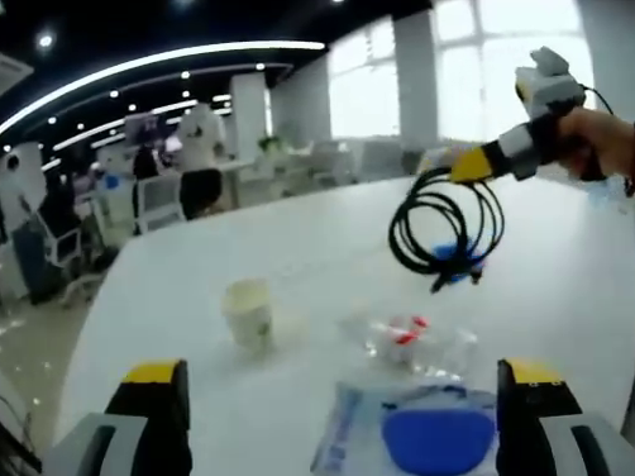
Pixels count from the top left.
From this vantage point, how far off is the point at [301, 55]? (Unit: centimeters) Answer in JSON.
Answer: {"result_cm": 469.6}
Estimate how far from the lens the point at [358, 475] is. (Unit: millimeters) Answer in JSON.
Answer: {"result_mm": 156}
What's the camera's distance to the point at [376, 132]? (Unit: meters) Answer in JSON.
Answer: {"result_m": 3.507}
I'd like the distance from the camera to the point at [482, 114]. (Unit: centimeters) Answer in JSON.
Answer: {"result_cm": 201.8}
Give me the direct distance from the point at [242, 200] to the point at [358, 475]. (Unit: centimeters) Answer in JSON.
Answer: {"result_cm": 295.1}
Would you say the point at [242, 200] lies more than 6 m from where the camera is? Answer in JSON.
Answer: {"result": false}
